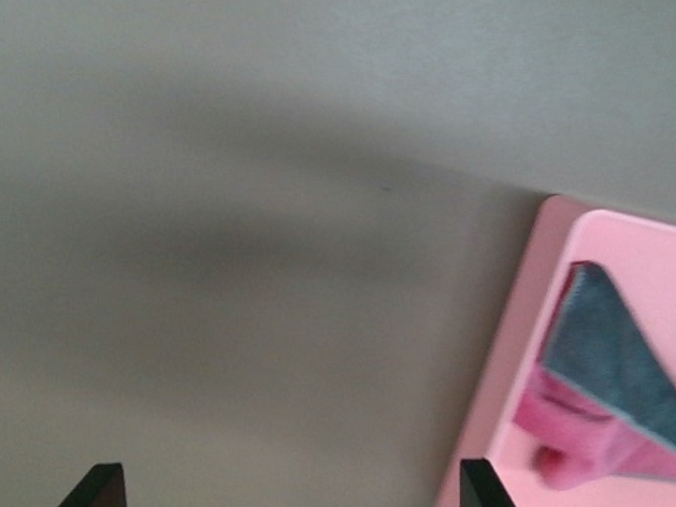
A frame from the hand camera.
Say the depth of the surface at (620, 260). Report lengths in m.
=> 0.439
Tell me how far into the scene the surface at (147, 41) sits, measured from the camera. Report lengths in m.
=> 0.420
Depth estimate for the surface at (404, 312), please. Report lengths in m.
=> 0.463
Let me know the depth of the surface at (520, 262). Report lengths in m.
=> 0.443
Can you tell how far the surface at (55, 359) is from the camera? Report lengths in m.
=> 0.502
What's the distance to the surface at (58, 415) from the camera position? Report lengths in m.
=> 0.518
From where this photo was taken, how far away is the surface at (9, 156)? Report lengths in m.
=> 0.453
